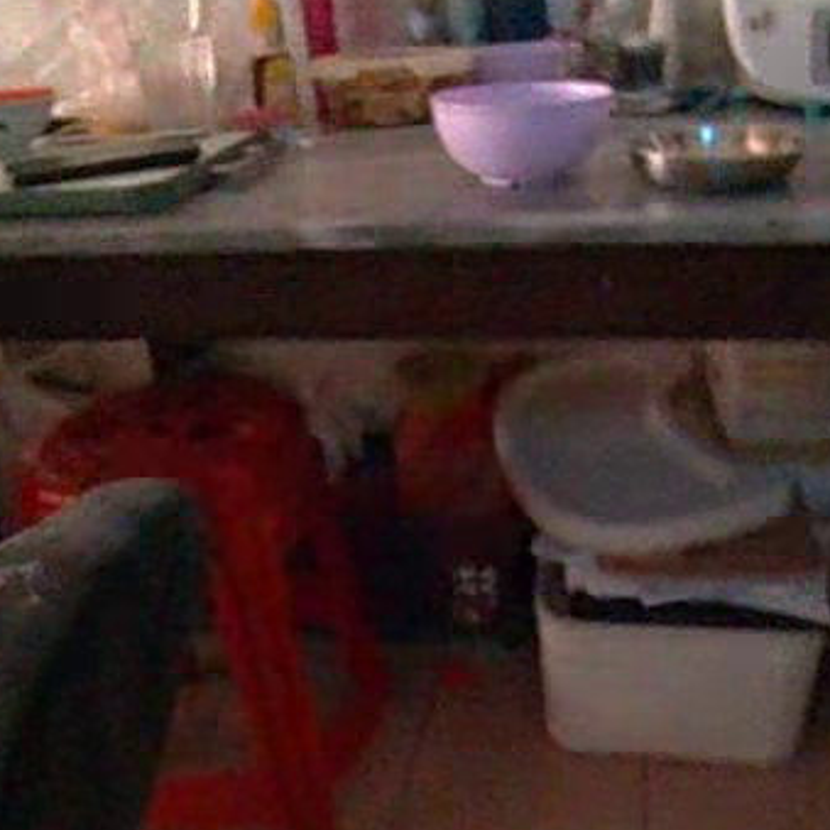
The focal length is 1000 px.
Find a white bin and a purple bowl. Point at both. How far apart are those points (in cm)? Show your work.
White bin: pixel (676, 637), depth ≈ 106.2 cm
Purple bowl: pixel (517, 130), depth ≈ 70.2 cm
Difference in the image plane ≈ 45.6 cm
Depth difference = 106.2 − 70.2 = 36.0 cm
Distance = √(difference in the image plane² + depth difference²) = √(45.6² + 36.0²) = 58.1 cm
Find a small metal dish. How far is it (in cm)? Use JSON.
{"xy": [716, 150], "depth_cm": 72.0}
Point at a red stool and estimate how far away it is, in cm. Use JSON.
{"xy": [246, 525], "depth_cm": 91.6}
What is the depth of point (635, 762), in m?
1.158
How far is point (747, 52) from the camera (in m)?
0.950
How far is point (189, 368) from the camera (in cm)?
113.3
